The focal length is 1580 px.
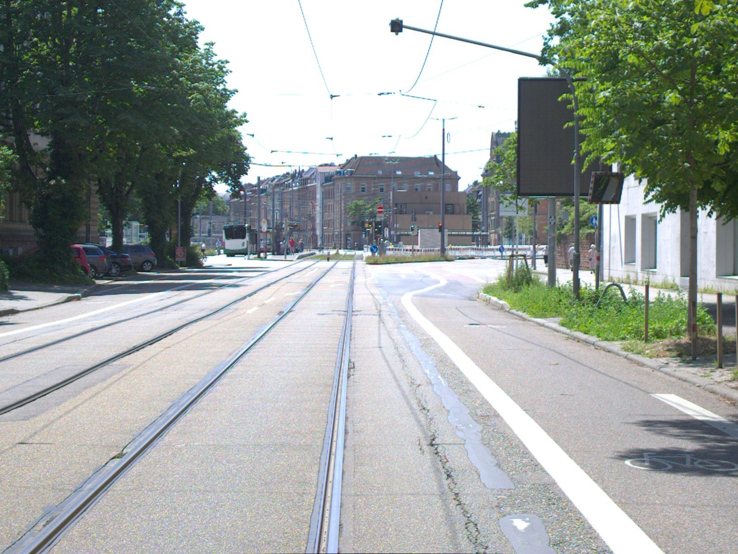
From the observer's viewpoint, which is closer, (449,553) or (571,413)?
(449,553)

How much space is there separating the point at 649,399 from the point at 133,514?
8.42 m

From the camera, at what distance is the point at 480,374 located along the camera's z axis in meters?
18.7

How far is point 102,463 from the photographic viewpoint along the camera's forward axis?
36.6 ft

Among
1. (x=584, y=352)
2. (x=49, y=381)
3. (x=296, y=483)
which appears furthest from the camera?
(x=584, y=352)

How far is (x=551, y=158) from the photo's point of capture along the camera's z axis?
4128cm

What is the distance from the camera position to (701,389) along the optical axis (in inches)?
696

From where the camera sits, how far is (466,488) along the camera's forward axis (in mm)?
10117

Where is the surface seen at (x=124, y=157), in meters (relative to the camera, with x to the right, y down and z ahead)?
(-10.07, -4.87, 65.07)

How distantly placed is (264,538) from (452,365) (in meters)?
11.8

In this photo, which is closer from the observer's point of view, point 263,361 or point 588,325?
point 263,361

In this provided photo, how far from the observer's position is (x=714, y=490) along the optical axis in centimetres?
1029

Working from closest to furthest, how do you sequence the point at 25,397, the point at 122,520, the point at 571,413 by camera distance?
1. the point at 122,520
2. the point at 571,413
3. the point at 25,397

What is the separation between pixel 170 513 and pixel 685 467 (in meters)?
4.00

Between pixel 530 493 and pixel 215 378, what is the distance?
29.2 feet

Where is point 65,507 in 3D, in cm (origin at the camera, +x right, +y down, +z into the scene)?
(-179, 135, 935)

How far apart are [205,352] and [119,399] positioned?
6.70 metres

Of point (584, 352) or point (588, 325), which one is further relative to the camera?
point (588, 325)

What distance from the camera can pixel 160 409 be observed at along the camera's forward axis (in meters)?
14.7

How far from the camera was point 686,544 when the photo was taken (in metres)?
8.33

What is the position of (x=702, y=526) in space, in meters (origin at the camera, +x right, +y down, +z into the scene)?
(1.88, 1.39, 8.91)

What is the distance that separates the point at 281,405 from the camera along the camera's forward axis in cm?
1526

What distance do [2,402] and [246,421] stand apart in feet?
9.42
